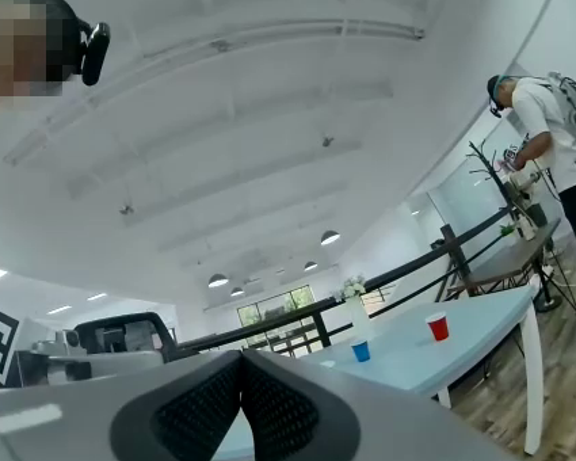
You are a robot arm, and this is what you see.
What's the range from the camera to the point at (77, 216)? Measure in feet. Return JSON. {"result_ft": 8.0}
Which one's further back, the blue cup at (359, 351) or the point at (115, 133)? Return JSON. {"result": "point at (115, 133)"}
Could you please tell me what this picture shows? It shows a tilted, wide-angle view of a bright indoor space, with cups on a light blue table and a person standing at another table on the right.
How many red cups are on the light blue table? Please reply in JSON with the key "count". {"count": 1}
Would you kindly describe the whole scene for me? The camera looks across a large white room with a high ceiling, hanging lamps and a dark railing, with the dark gripper fingers at the bottom of the view. A light blue table with white legs holds a few items, including brightly coloured cups. To the right, a person in a white shirt and a dark cap stands by another table, above a wood-look floor.
